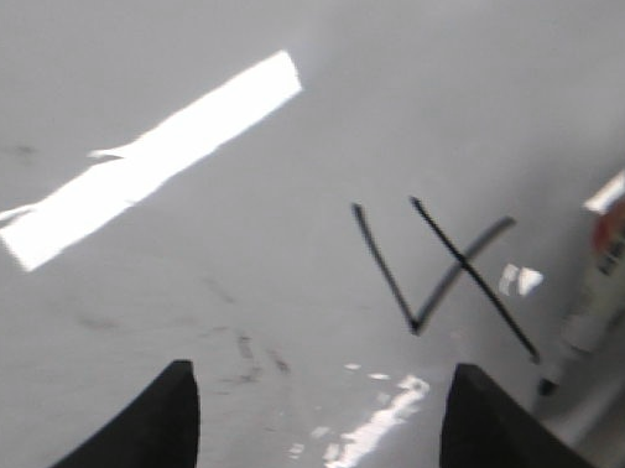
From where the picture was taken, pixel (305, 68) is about 10.2 inches away.
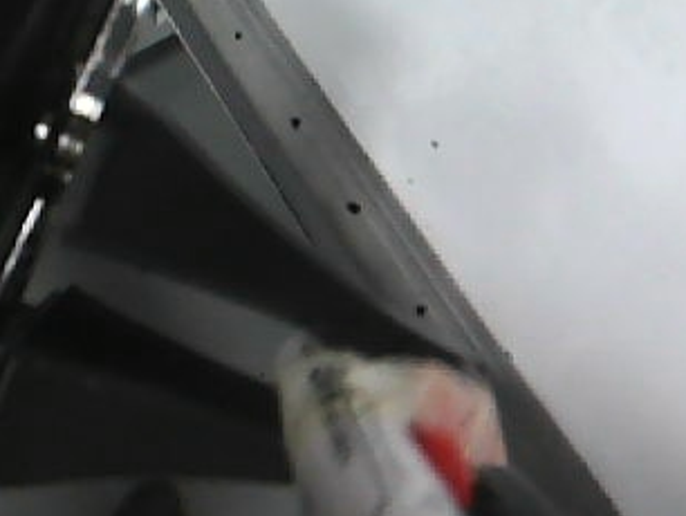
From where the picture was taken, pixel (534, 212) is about 9.5 inches away.
